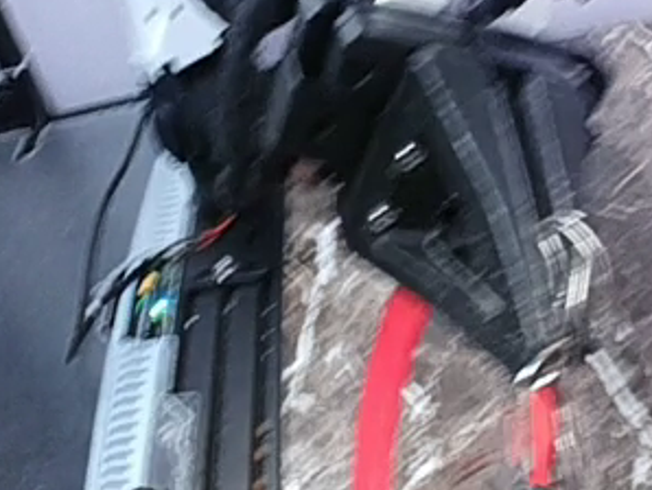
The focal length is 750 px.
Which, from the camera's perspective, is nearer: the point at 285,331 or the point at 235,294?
the point at 285,331

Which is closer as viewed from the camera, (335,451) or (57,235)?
(335,451)

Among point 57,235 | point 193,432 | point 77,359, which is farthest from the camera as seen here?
point 57,235

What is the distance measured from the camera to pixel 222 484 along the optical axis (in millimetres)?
435

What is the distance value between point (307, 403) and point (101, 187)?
330 mm

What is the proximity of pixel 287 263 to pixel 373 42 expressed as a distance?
1.265ft

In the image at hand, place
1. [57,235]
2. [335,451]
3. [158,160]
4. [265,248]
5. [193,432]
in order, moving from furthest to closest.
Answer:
[158,160] > [57,235] > [265,248] > [193,432] > [335,451]

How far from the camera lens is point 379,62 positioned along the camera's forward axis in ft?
0.61

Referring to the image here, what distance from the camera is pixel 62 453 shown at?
471mm

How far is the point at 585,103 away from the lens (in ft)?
0.65

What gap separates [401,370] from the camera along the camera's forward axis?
220 millimetres

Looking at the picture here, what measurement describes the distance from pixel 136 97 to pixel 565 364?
71.5cm

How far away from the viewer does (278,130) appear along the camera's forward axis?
8.00 inches

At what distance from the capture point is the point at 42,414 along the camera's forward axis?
19.58 inches

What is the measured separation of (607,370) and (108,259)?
1.294 feet

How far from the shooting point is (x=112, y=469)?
1.496ft

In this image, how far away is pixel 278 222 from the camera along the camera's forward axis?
594 millimetres

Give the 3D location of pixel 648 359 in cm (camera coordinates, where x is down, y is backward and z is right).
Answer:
(7.4, -42.9, 19.6)

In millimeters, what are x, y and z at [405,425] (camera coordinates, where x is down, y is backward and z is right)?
(108, -440, 47)

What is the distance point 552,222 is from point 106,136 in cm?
64.9

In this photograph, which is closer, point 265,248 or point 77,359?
point 77,359

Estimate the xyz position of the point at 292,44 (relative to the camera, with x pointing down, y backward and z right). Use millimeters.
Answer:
(-54, -200, -9)

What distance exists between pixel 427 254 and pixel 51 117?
0.70m
